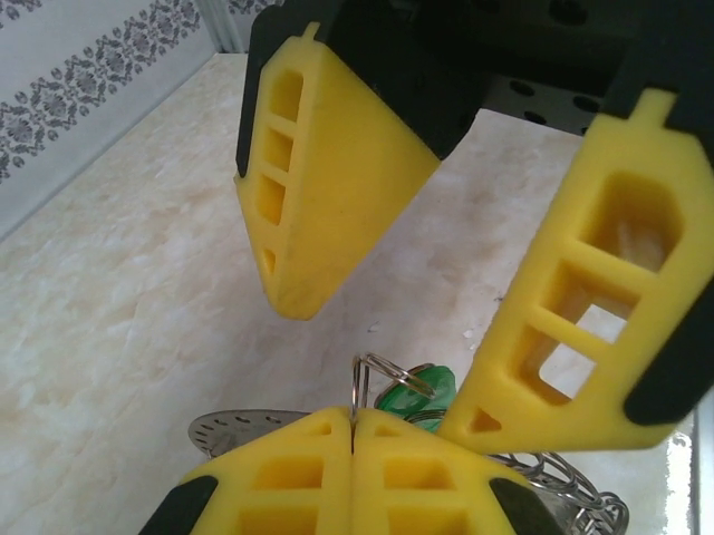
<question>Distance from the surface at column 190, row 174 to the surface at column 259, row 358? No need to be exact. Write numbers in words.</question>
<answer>thirty centimetres</answer>
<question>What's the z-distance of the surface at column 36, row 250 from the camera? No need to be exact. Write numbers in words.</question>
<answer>fifty-one centimetres</answer>
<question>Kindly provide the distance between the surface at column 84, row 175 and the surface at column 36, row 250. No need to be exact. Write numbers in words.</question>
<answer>fourteen centimetres</answer>
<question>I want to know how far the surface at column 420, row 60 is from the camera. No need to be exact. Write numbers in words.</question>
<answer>ten centimetres</answer>
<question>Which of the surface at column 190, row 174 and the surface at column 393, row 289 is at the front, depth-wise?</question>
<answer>the surface at column 393, row 289</answer>
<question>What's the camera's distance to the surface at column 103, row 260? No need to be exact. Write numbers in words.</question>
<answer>forty-seven centimetres</answer>
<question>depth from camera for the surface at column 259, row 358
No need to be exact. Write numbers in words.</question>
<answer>thirty-six centimetres</answer>
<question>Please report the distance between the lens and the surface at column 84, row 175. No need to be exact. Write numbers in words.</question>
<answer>sixty centimetres</answer>
